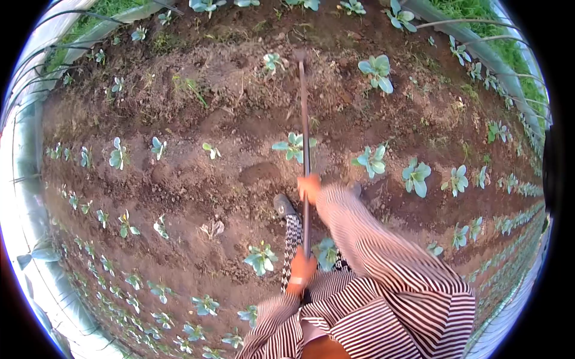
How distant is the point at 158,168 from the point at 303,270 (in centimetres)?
122.7

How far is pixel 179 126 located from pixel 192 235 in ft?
2.622

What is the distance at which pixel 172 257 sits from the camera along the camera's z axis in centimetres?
125.4

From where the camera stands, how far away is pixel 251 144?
1115mm

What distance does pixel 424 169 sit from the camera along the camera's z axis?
2.904ft

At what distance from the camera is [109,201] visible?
120.0 cm

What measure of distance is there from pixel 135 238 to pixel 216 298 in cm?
91.6

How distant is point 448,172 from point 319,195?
126.5 centimetres

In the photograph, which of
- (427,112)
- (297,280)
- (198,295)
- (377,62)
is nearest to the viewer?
(297,280)

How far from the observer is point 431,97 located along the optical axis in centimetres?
90.7

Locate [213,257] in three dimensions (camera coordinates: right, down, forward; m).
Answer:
(-0.482, 0.660, 1.230)

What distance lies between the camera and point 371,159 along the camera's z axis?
976 millimetres

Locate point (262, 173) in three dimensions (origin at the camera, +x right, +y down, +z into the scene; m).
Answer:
(-0.089, 0.016, 1.132)

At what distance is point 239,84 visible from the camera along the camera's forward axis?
1059 millimetres

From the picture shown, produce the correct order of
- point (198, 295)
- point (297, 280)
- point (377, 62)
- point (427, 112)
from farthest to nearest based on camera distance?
point (198, 295) > point (427, 112) > point (377, 62) > point (297, 280)

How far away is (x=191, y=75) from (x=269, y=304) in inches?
51.77

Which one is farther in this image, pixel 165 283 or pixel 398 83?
pixel 165 283

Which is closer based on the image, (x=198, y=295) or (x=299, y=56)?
(x=299, y=56)

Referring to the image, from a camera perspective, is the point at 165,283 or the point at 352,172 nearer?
the point at 352,172

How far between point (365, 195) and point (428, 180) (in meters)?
0.574

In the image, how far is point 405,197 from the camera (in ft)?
3.470

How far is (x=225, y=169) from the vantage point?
3.662 ft

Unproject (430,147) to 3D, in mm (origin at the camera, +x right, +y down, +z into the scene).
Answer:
(1150, -175, 1015)
